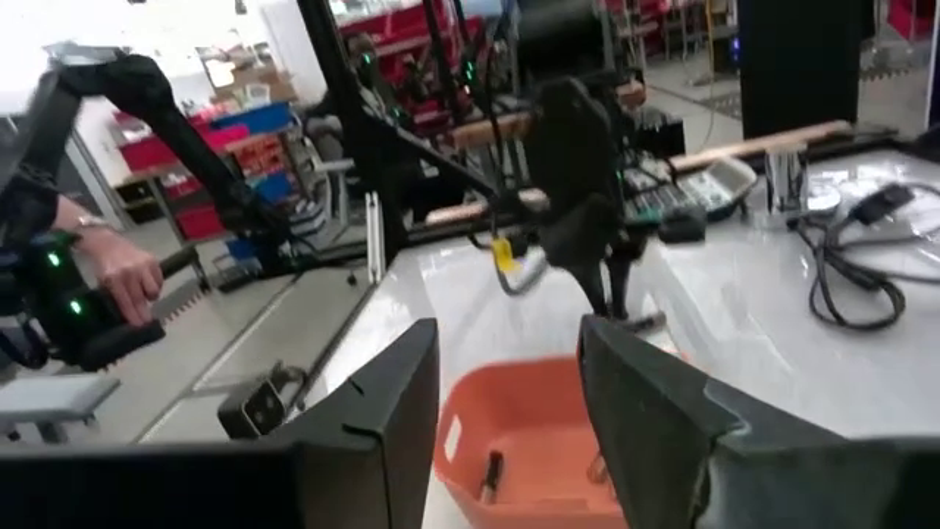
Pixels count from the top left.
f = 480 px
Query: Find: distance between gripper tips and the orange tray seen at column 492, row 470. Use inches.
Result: 9.0 inches
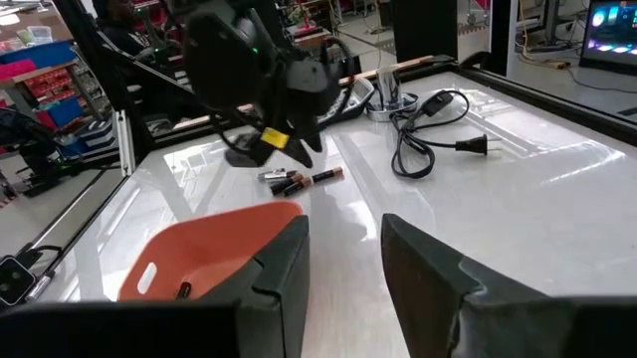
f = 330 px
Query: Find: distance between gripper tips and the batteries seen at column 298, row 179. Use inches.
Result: 13.1 inches
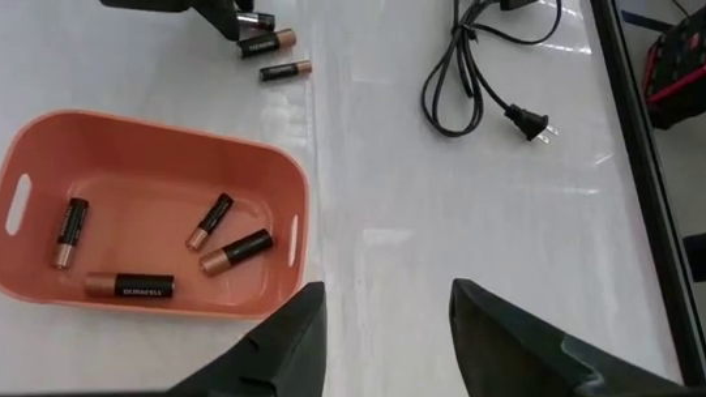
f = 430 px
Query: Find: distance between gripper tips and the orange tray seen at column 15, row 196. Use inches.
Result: 9.2 inches
